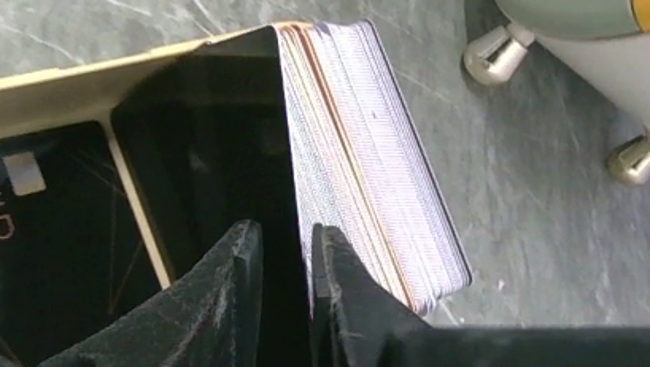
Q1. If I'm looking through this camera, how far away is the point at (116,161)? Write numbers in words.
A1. Twenty centimetres.

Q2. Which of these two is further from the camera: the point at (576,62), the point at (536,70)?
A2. The point at (536,70).

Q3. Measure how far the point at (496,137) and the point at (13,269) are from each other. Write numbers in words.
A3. Twenty-four centimetres.

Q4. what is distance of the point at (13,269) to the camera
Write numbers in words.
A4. Seventeen centimetres.

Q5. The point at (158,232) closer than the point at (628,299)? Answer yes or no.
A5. Yes.

